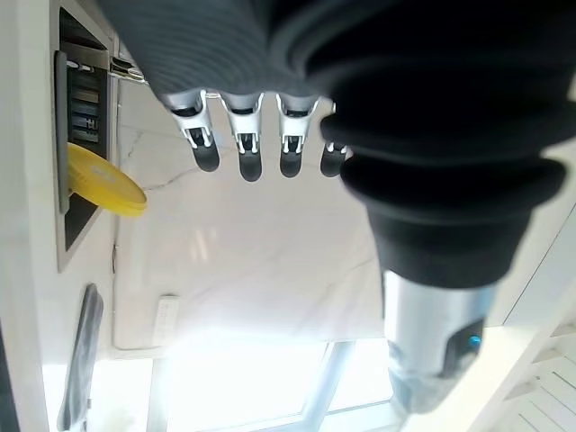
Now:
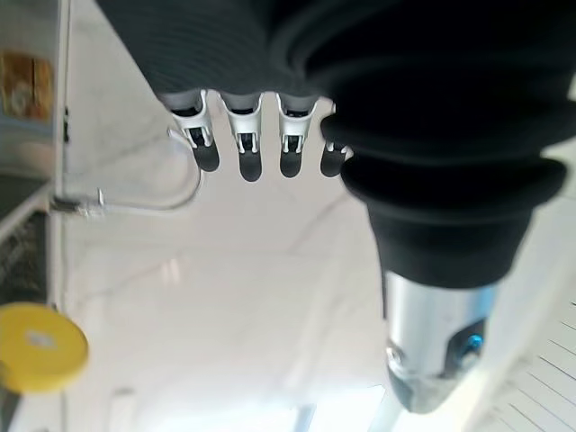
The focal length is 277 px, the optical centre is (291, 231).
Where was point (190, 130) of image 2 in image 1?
on the gripper
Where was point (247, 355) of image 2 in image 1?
[284, 272]
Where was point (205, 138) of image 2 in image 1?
on the gripper
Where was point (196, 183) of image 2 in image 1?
hidden
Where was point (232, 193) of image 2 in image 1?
hidden
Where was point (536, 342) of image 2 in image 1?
out of view
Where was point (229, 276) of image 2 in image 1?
[268, 182]
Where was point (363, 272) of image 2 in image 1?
hidden
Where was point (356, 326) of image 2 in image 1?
hidden
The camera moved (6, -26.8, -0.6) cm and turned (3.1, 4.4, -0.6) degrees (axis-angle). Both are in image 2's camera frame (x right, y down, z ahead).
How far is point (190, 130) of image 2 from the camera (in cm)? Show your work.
Match in image 1: it moves with the camera, so can't triangulate
Estimated depth ≈ 14.8 cm
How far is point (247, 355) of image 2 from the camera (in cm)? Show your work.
Match in image 1: (284, 272)
Lens distortion: small
Corrected for the turn = (284, 272) rotated by (-3.1, -4.4, 0.6) degrees = (262, 288)
Parallax in y = 288 − 355 = -67 px
Pixels from centre = 288 − 231 = 57 px
Depth = (focal length × move down − pixels from centre × move ahead) ÷ parallax = (277 × (-26.8) − 57 × (-0.6)) ÷ (-67) = (-7423.6 − (-34.2)) ÷ (-67) = -7389.4 ÷ (-67) = 110.3 cm
